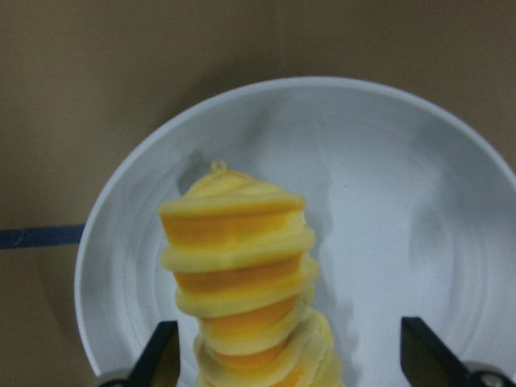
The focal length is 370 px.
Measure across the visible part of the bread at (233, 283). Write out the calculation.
Actual size ~ 6.2 cm
Endpoints: (174, 296), (317, 266)
Size in pixels = sqrt((317 - 174)**2 + (296 - 266)**2) = 146 px
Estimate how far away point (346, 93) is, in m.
0.14
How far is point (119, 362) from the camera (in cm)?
17.4
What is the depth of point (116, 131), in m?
0.17
